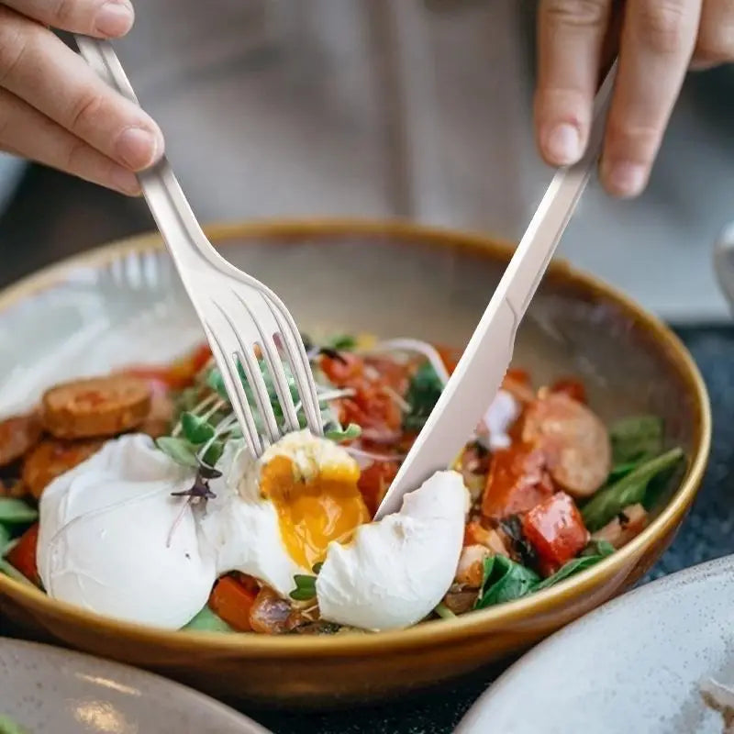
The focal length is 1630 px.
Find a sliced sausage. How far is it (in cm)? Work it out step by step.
Pixel: (96, 406)
Edge pixels: (42, 416), (150, 398)
Apparent size = √((150 − 42)² + (416 − 398)²) = 109 px
Actual size ≈ 3.4 cm
Distance = focal length × actual size ÷ apparent size = 1630 × 3.4 ÷ 109 = 50.8 cm
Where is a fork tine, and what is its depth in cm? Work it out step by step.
Pixel: (253, 378)
Edge pixels: (216, 301), (277, 439)
Apparent size = √((277 − 216)² + (439 − 301)²) = 151 px
Actual size ≈ 4.2 cm
Distance = focal length × actual size ÷ apparent size = 1630 × 4.2 ÷ 151 = 45.3 cm
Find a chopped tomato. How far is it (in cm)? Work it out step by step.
Pixel: (555, 531)
Edge pixels: (552, 572), (558, 492)
Apparent size = √((558 − 552)² + (572 − 492)²) = 80 px
Actual size ≈ 2.3 cm
Distance = focal length × actual size ÷ apparent size = 1630 × 2.3 ÷ 80 = 46.9 cm
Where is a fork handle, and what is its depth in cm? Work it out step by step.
Pixel: (157, 176)
Edge pixels: (87, 37), (199, 264)
Apparent size = √((199 − 87)² + (264 − 37)²) = 253 px
Actual size ≈ 7.1 cm
Distance = focal length × actual size ÷ apparent size = 1630 × 7.1 ÷ 253 = 45.7 cm
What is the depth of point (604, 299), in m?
0.553
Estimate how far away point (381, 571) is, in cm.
42.8
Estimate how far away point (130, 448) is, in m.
0.481
